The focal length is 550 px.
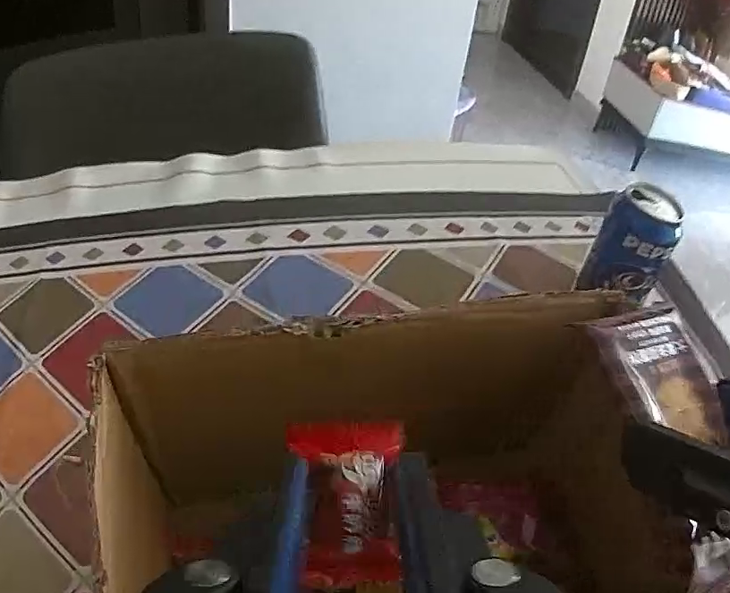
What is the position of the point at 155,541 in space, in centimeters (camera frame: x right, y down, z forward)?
(-9.4, 10.9, 21.6)

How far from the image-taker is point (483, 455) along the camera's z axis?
1.059 feet

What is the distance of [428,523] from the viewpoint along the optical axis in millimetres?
90

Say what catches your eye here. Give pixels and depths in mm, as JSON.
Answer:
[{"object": "open cardboard box", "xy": [357, 376], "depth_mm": 228}, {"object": "blue Pepsi can", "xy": [634, 250], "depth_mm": 387}, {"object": "small red candy packet", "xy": [348, 510], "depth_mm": 114}]

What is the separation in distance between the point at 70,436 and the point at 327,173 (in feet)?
1.17

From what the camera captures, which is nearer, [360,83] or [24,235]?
[24,235]

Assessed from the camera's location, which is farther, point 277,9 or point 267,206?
point 277,9

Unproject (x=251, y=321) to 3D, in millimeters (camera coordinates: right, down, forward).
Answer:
(-83, 18, 400)

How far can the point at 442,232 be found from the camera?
50.0cm

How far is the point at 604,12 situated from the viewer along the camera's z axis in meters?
2.20

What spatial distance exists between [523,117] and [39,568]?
254.9 cm

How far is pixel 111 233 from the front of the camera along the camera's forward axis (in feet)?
1.50

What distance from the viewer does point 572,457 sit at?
288mm

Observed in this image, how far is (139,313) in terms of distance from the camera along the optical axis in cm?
39.4

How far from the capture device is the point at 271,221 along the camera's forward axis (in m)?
0.49

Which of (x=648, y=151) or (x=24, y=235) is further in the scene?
(x=648, y=151)

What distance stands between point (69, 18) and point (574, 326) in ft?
10.65

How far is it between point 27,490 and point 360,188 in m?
0.40
